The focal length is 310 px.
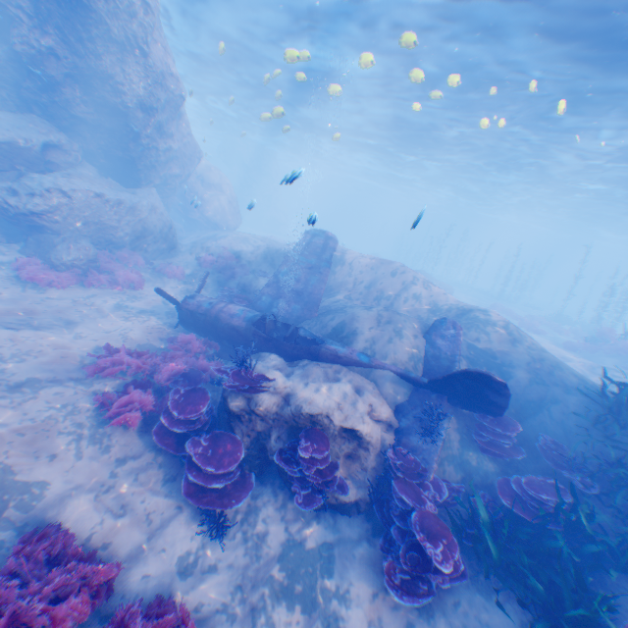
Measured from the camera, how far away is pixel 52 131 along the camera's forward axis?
1334 cm

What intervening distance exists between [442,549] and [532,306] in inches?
1828

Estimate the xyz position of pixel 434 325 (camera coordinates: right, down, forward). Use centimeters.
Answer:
(385, 36, 1006)

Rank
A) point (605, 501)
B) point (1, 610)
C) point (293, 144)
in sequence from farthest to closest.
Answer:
1. point (293, 144)
2. point (605, 501)
3. point (1, 610)

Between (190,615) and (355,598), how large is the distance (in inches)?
112

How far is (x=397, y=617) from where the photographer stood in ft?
17.6

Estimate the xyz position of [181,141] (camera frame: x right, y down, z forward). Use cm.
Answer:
(-798, -1033, 1884)

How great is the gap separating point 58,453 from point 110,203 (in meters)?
11.5

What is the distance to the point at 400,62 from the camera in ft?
52.0

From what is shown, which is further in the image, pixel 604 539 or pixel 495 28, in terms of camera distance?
pixel 495 28

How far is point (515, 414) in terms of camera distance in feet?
30.1

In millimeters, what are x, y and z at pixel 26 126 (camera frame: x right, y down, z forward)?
(-11654, -7630, 12750)

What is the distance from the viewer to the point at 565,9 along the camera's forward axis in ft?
33.6

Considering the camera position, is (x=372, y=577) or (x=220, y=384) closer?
(x=372, y=577)

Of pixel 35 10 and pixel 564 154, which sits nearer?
pixel 35 10

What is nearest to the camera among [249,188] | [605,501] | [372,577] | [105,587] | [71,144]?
[105,587]

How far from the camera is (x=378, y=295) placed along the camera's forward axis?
46.6 ft

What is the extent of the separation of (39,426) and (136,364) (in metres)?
2.67

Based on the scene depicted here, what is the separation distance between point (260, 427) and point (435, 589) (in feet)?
14.5

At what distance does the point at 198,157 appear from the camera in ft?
70.1

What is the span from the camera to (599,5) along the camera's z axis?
980 centimetres

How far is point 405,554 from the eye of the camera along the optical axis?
547cm

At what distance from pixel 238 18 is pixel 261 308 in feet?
49.5
